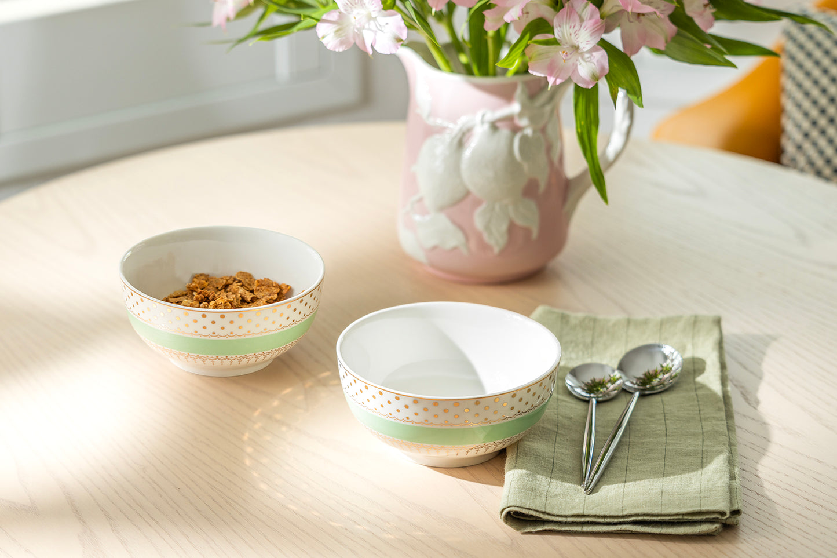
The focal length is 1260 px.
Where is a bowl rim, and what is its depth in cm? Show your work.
Location: (462, 396)
Opposite edges: (336, 346), (562, 354)
Size in pixels = √((562 - 336)² + (354 - 346)²) = 226 px
Actual size ≈ 13.6 cm
Depth = focal length · actual size / size in pixels = 1260 · 13.6 / 226 = 75.8 cm
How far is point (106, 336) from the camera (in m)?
0.91
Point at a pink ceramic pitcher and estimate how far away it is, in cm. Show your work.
Location: (488, 172)
Opposite edges: (488, 77), (488, 281)
Size in pixels = 281 - 77 = 204 px
Actual size ≈ 15.1 cm
Depth = focal length · actual size / size in pixels = 1260 · 15.1 / 204 = 93.3 cm
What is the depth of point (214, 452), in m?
0.79
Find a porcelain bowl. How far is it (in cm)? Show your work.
Location: (447, 379)
Opposite edges: (340, 375), (554, 382)
Size in pixels = √((554 - 340)² + (382 - 375)²) = 214 px
Actual size ≈ 13.7 cm
Depth = focal length · actual size / size in pixels = 1260 · 13.7 / 214 = 80.7 cm
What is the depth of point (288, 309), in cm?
82.7
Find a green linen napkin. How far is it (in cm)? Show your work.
Location: (651, 445)
Opposite edges: (519, 531), (723, 356)
Size in pixels = √((723 - 519)² + (531 - 356)²) = 269 px
Actual size ≈ 16.4 cm
Depth = focal length · actual size / size in pixels = 1260 · 16.4 / 269 = 76.8 cm
